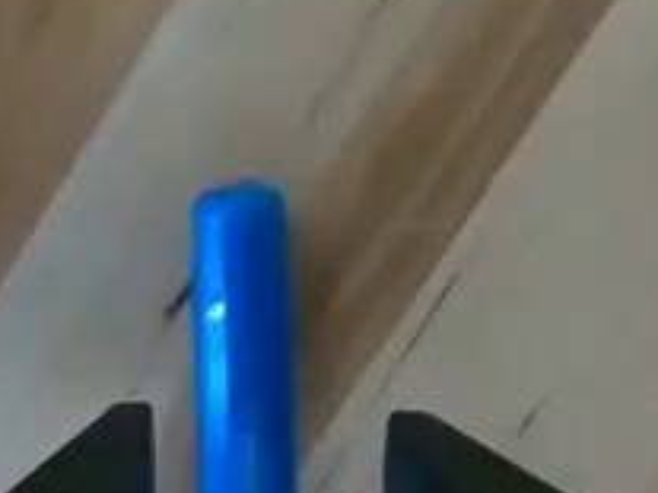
Query: Report the depth value at the point at (x=554, y=246).
Result: 0.132 m
Query: Report the depth value at the point at (x=370, y=135).
Result: 0.121 m
Query: I want to know how far the point at (x=481, y=481) is from the camera.
Result: 0.088 m
